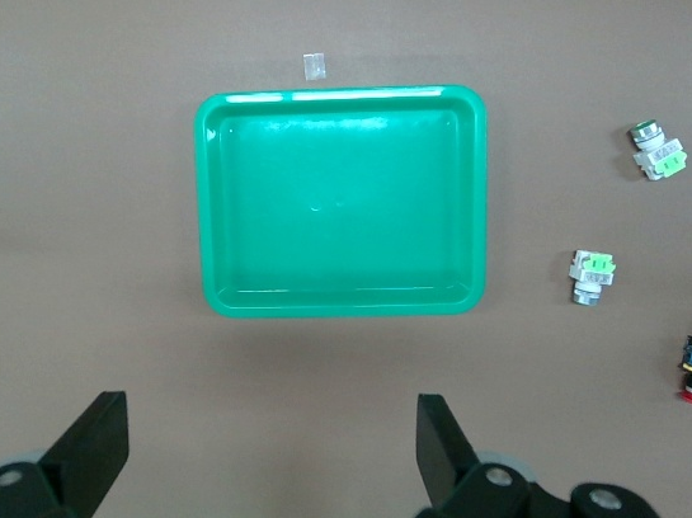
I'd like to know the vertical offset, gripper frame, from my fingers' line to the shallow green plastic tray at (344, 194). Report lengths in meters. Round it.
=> up by 0.05
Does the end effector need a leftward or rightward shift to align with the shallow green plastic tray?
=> right
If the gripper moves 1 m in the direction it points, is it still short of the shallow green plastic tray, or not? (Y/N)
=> N.
